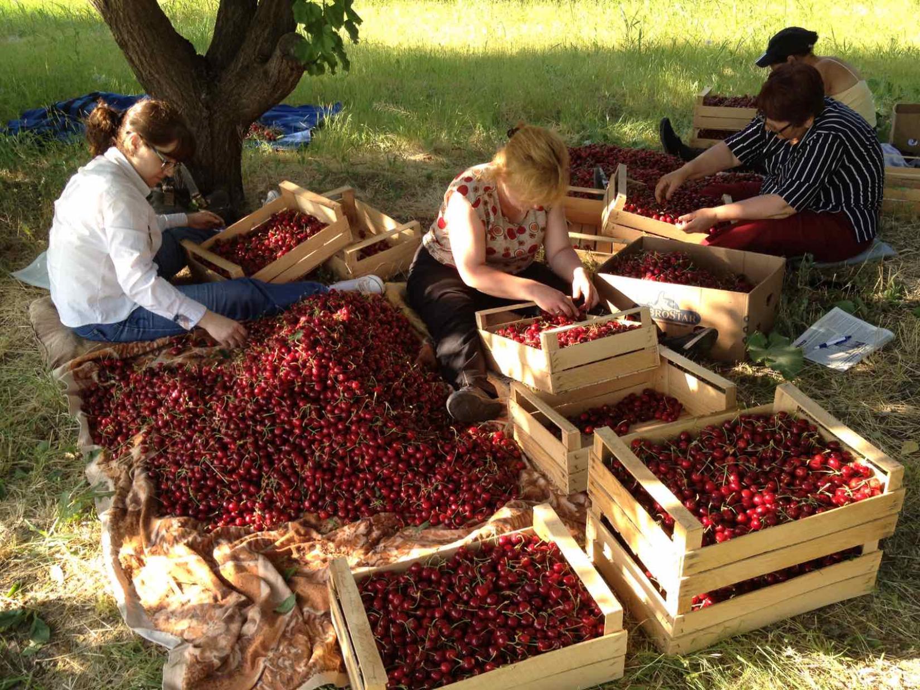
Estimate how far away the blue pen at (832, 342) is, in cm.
424.2
